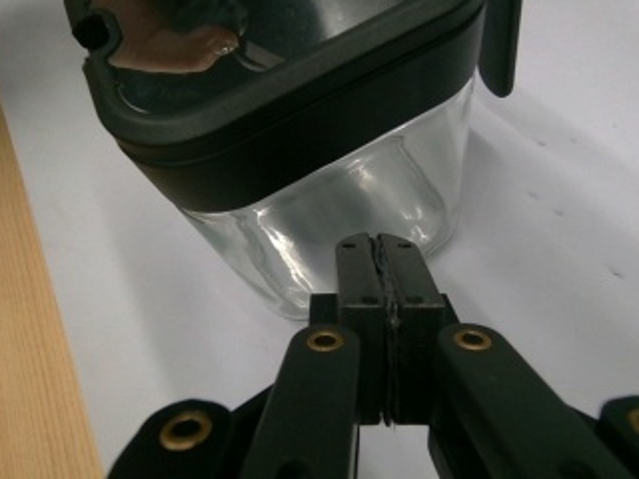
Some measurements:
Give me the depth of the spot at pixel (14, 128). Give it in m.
about 0.221 m
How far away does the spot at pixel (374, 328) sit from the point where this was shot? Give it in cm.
about 7.6 cm
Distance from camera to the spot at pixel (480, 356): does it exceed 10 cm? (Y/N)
N
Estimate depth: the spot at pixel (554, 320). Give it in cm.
about 12.3 cm
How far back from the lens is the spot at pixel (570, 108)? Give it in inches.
about 6.2 in
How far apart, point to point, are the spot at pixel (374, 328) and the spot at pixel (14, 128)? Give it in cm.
about 22.8 cm
